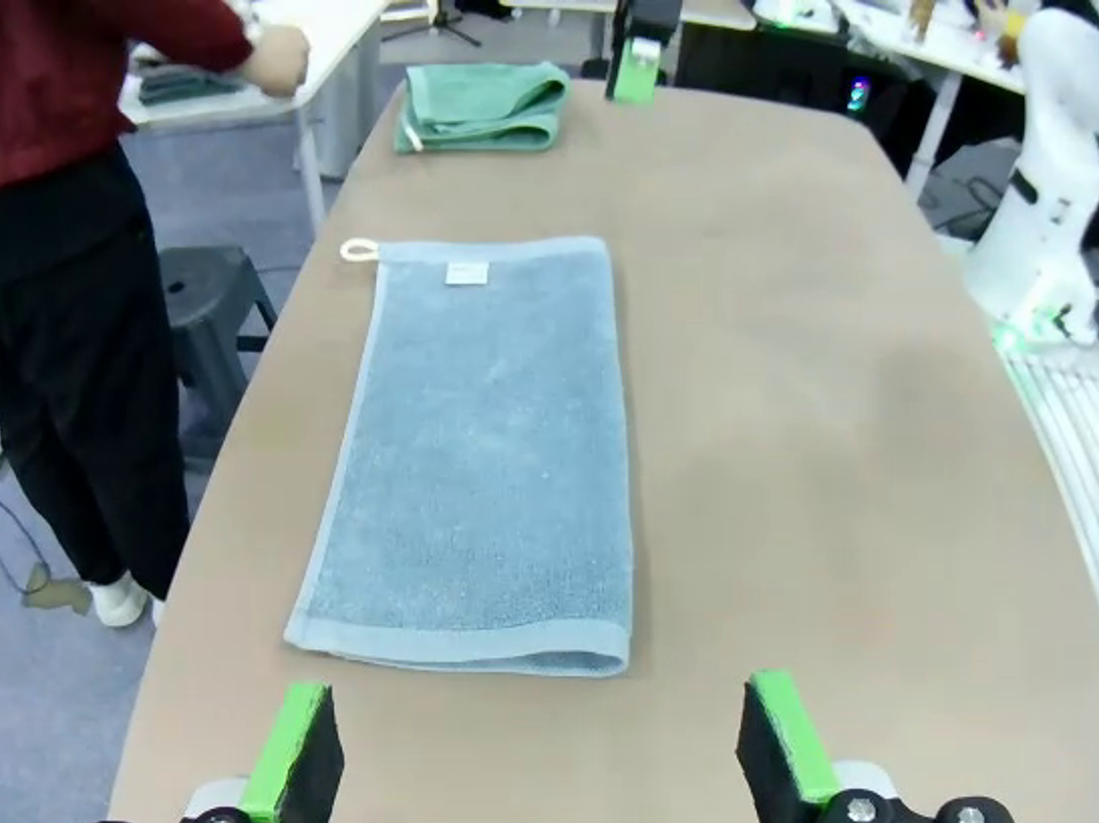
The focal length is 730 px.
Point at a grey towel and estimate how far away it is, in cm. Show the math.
Location: (482, 453)
Edge pixels: (340, 447), (629, 459)
Size in the image = sqrt((629 - 340)^2 + (459 - 447)^2) = 289 px
Real size ≈ 18.1 cm
Depth = focal length * real size / size in the image = 730 * 18.1 / 289 = 45.7 cm
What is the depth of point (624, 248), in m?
0.590
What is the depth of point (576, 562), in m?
0.405
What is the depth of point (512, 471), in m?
0.440
